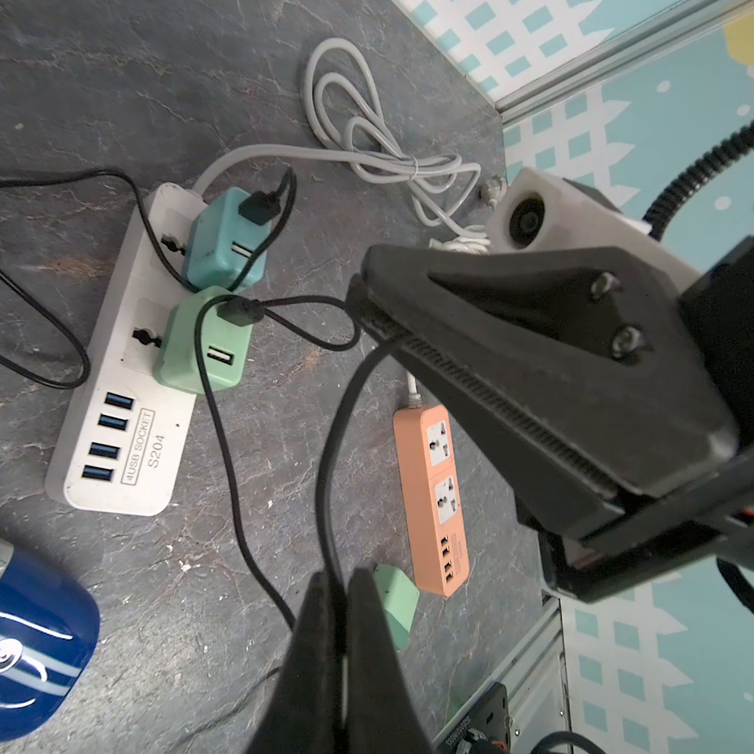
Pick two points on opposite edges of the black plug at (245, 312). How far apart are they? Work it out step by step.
Physical span ≈ 2.1 cm
Opposite edges: (219, 306), (264, 317)
Span in pixels = √((264 − 219)² + (317 − 306)²) = 46 px
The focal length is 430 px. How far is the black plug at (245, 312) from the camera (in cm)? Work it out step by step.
Depth = focal length × physical span / span in pixels = 430 × 2.1 / 46 = 19.6 cm
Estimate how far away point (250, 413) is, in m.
0.284
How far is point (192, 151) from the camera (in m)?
0.273
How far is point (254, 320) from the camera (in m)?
0.186
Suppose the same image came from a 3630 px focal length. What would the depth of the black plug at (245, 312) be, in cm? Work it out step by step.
Depth = focal length × physical span / span in pixels = 3630 × 2.1 / 46 = 165.7 cm
